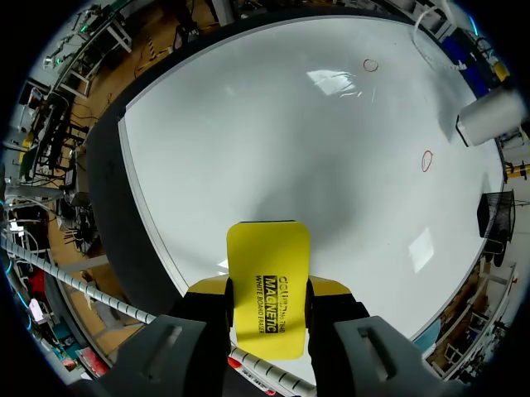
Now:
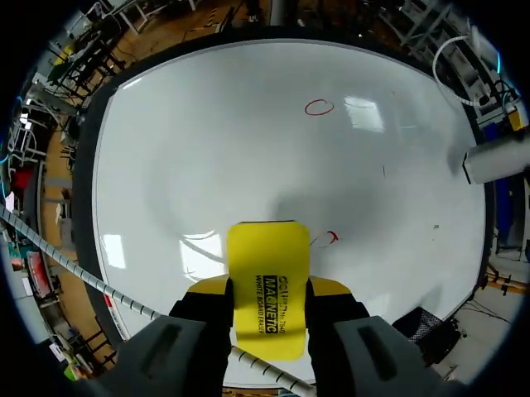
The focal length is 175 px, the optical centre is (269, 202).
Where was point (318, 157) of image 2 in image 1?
[395, 100]
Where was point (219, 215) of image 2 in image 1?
[365, 166]
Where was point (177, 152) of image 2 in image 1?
[286, 124]
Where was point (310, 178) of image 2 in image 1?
[400, 115]
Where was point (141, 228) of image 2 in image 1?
hidden
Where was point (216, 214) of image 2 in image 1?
[362, 167]
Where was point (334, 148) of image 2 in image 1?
[397, 91]
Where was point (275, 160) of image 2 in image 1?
[375, 108]
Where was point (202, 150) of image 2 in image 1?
[314, 114]
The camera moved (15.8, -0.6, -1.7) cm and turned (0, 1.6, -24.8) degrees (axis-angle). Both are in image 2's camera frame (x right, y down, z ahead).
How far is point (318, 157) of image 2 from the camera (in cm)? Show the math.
Same point in image 1: (395, 100)
Lens distortion: too large to triangulate
Depth by eye ≈ 18.4 cm
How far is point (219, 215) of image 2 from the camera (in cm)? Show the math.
Same point in image 1: (365, 166)
Lens distortion: too large to triangulate
Depth by eye ≈ 18.3 cm
